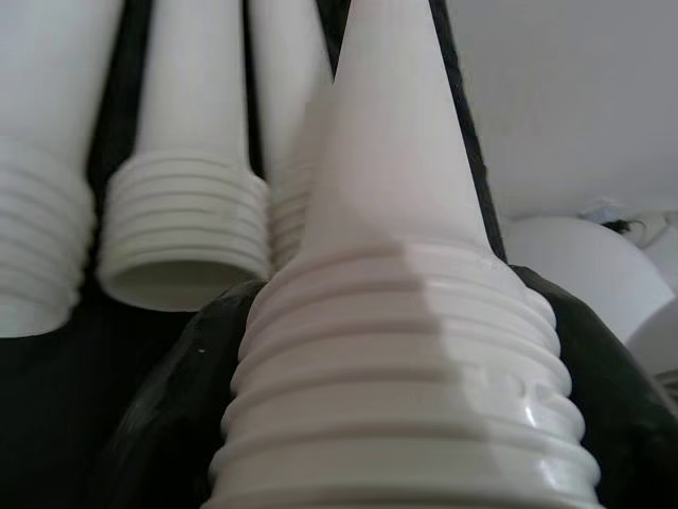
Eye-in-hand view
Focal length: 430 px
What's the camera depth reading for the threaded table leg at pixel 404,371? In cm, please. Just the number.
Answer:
5.2
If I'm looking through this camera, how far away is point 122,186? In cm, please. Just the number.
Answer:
9.3
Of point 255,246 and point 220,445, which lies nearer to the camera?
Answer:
point 220,445
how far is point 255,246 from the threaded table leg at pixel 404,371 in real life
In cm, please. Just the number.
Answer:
5.3
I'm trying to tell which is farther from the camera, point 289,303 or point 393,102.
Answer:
point 393,102
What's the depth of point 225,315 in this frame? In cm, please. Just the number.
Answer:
7.2
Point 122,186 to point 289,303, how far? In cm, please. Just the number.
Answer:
5.7
